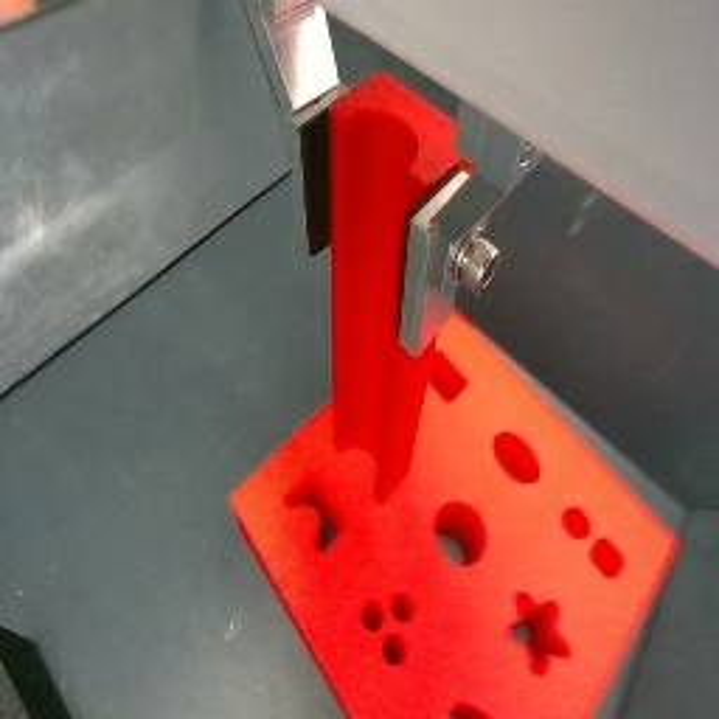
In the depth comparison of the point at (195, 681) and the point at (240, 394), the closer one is the point at (195, 681).
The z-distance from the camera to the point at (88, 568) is 334 millimeters.
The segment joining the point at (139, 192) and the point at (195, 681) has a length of 352 millimeters.
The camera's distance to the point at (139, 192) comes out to 453 millimeters.
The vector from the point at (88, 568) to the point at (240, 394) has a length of 157 millimeters.
